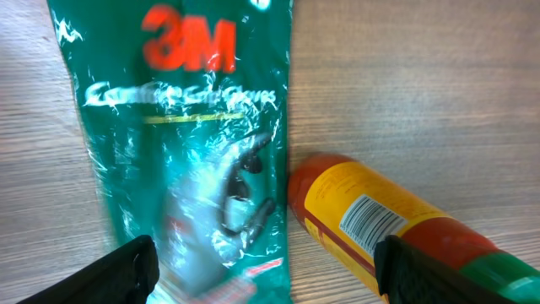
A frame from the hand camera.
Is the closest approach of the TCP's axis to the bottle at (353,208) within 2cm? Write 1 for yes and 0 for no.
0
